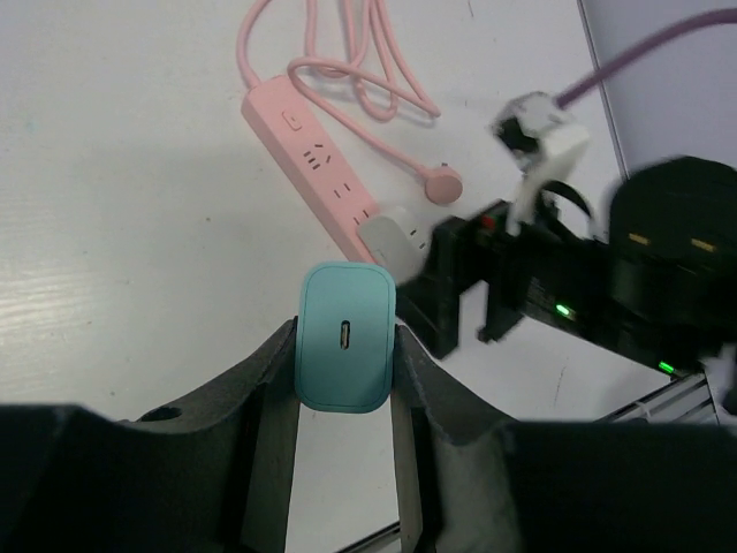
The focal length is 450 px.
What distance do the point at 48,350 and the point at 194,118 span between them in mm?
202

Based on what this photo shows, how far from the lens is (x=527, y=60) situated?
0.597 m

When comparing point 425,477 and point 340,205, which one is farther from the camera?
point 340,205

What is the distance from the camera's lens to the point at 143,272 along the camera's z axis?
0.326m

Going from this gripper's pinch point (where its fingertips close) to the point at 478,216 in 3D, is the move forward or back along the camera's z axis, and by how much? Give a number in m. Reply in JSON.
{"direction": "forward", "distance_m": 0.121}

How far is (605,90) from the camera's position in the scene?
2.281 feet

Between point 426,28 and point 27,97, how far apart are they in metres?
0.399

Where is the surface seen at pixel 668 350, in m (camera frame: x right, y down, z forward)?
(0.157, 0.037, 0.233)

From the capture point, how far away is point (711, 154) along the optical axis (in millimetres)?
630

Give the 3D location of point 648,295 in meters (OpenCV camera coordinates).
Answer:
(0.128, 0.007, 0.203)

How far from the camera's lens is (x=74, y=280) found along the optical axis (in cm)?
30.3

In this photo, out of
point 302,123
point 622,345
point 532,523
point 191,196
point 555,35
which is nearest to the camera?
point 532,523

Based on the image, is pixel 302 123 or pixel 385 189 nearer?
pixel 302 123

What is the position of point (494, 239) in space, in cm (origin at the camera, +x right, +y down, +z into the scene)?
(7.6, -2.4, 26.7)

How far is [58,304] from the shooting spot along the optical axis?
0.973 ft

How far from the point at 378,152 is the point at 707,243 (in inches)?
12.58

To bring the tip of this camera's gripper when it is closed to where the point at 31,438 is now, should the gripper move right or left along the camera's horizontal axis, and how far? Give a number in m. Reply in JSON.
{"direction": "left", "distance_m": 0.019}

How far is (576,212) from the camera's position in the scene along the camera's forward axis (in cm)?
57.8

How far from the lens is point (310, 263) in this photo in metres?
0.393

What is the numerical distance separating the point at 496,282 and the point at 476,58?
381mm

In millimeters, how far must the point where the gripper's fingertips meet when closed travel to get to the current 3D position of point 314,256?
253

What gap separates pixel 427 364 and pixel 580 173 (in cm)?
60.3

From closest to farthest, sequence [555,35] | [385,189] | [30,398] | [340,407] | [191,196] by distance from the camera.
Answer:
[340,407] → [30,398] → [191,196] → [385,189] → [555,35]

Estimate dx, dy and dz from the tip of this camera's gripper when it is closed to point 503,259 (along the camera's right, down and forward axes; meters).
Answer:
(0.089, -0.029, 0.123)

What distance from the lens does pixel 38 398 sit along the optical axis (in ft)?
0.931

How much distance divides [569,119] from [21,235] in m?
0.350

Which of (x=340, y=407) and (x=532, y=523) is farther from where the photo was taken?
(x=340, y=407)
